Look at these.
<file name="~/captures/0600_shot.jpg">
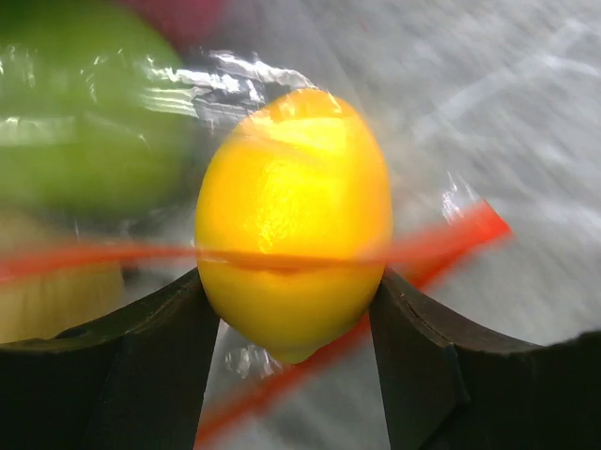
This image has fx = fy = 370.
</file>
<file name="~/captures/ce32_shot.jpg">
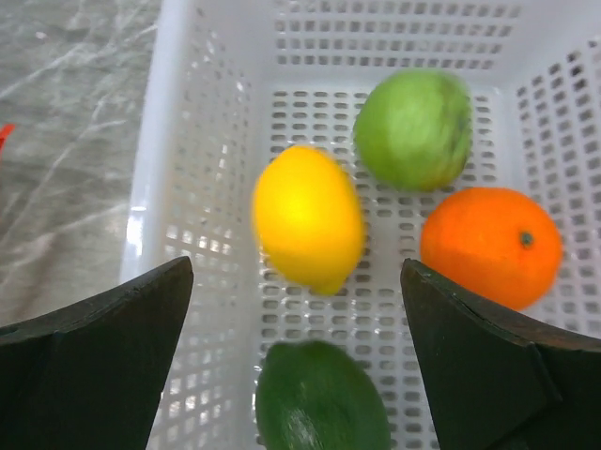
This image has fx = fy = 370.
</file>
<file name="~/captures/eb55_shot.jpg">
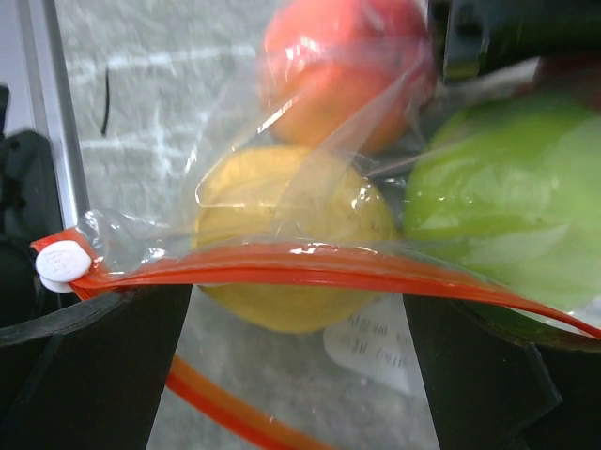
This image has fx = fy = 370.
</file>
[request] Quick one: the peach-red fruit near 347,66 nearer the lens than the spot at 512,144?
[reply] No.
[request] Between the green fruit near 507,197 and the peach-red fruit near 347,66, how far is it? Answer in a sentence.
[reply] It comes to 8.2 cm.
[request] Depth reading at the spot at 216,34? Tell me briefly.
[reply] About 23.2 cm.
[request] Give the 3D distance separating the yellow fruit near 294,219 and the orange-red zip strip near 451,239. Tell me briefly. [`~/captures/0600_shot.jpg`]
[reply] Around 8.7 cm.
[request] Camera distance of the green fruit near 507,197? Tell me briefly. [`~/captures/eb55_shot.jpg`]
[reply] Depth: 12.5 cm.
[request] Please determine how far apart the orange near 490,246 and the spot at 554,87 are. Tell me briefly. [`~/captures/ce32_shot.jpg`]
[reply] Just about 13.4 cm.
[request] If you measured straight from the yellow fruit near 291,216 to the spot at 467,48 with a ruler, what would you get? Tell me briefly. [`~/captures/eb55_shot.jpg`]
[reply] Somewhere around 7.6 cm.
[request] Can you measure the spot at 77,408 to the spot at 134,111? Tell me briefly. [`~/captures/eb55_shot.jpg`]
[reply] Roughly 19.4 cm in a straight line.
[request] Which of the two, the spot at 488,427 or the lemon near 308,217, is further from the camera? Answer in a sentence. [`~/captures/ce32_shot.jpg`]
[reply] The lemon near 308,217 is farther.
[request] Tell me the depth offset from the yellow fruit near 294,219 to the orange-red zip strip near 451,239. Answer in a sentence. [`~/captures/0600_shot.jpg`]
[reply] The orange-red zip strip near 451,239 is farther by 5.5 cm.
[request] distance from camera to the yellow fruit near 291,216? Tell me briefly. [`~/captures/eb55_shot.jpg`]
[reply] About 13.6 cm.
